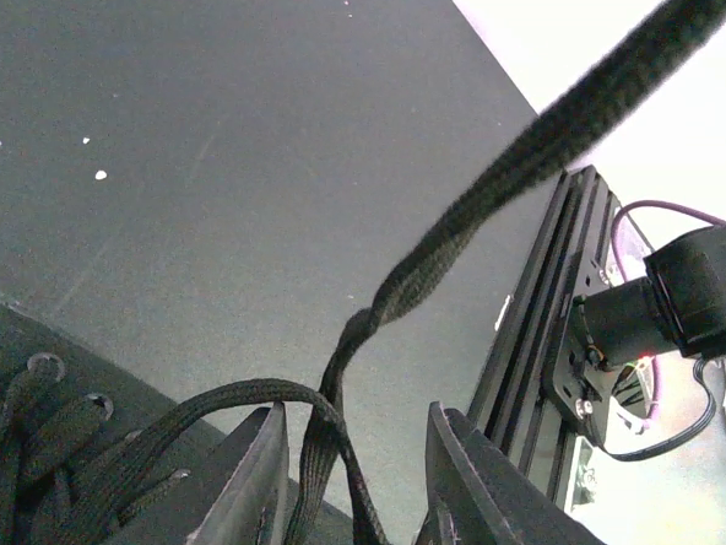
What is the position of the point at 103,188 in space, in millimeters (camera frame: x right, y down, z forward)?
(-112, -36, 203)

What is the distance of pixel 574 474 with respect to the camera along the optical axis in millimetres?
334

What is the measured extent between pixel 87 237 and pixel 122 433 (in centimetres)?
9.7

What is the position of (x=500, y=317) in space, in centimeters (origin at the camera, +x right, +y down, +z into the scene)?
(10.5, 3.4, 36.9)

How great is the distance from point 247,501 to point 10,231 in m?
0.163

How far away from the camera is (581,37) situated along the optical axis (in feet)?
1.856

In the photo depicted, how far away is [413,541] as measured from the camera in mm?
237

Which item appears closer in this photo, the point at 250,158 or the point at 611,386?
the point at 250,158

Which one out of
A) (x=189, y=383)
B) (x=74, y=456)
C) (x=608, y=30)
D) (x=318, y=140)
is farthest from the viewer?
(x=608, y=30)

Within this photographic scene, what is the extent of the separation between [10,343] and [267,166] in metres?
0.171

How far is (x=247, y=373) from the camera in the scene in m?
0.214

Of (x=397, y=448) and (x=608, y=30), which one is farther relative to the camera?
(x=608, y=30)

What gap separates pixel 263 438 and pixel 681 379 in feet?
1.976

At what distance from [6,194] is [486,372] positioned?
283 mm

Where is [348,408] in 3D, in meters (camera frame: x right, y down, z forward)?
(-0.007, 0.068, 0.242)

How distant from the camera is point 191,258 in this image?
0.218m

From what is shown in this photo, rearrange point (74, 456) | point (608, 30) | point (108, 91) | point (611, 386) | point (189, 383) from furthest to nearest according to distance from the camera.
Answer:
point (608, 30) > point (611, 386) > point (108, 91) > point (189, 383) > point (74, 456)

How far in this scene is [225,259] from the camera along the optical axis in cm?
22.9

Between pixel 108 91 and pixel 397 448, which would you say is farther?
pixel 397 448

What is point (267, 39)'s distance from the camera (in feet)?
1.035

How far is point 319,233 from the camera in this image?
277mm

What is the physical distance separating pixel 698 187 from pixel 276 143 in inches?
22.65

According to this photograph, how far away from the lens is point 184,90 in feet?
0.830
